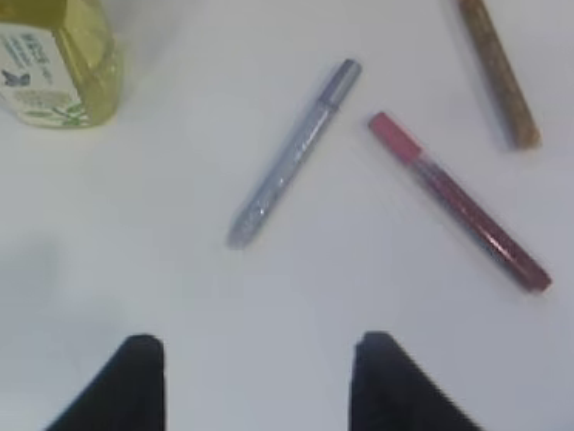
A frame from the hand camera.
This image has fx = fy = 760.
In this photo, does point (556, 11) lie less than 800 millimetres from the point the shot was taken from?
yes
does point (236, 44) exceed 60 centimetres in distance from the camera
no
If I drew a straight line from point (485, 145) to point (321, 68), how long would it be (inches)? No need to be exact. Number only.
4
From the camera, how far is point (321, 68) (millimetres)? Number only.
446
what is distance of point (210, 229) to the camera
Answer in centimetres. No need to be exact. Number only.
42
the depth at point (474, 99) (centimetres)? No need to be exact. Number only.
45
